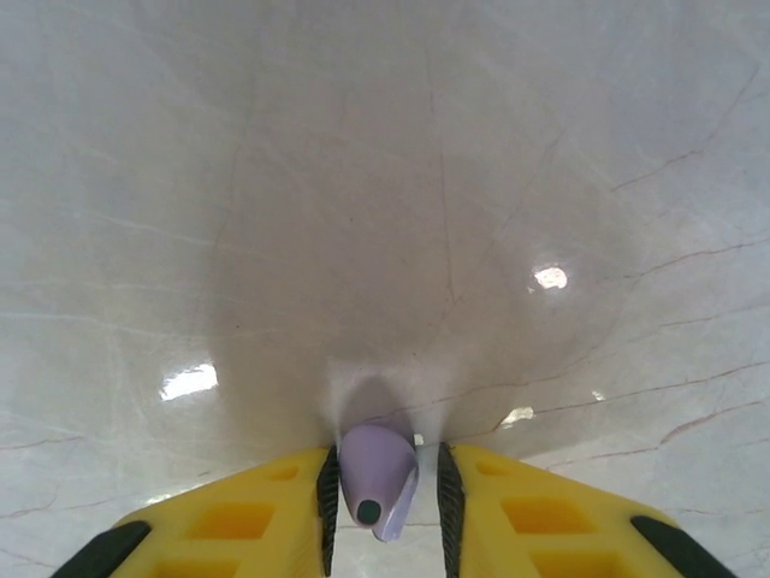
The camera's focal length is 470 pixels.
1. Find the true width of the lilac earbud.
That'd be about 14 mm.
